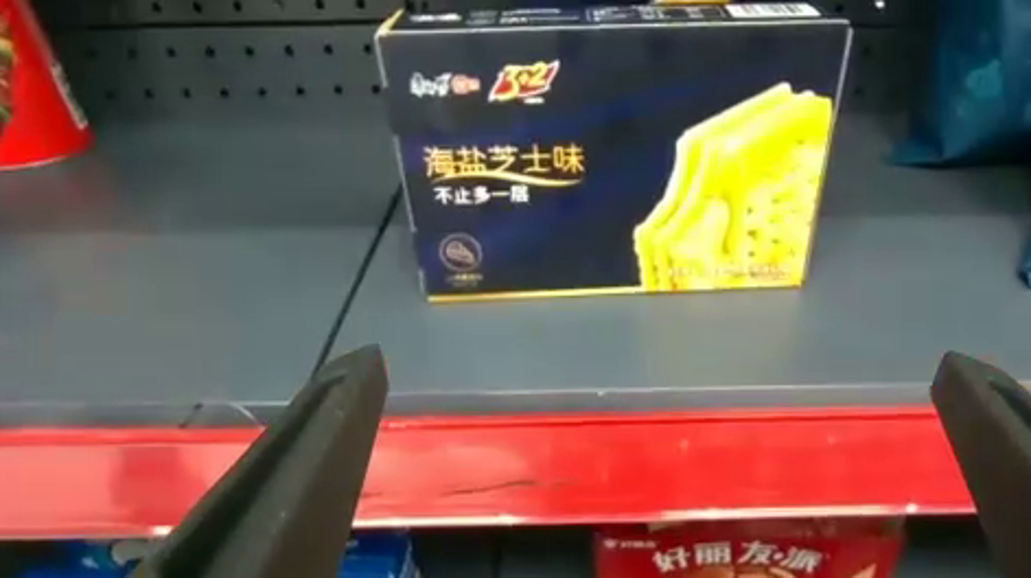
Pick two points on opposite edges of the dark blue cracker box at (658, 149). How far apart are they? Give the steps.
Physical span ~ 16.6 cm
Edges: (400, 157), (831, 145)
Span in pixels = sqrt((831 - 400)**2 + (157 - 145)**2) = 431 px
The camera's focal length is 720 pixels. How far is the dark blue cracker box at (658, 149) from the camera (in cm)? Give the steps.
Distance = focal length * physical span / span in pixels = 720 * 16.6 / 431 = 27.7 cm
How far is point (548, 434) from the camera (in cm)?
26.2
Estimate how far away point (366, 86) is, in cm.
49.0
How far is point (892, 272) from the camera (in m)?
0.325
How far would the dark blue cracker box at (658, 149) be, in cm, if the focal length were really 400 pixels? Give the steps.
Distance = focal length * physical span / span in pixels = 400 * 16.6 / 431 = 15.4 cm
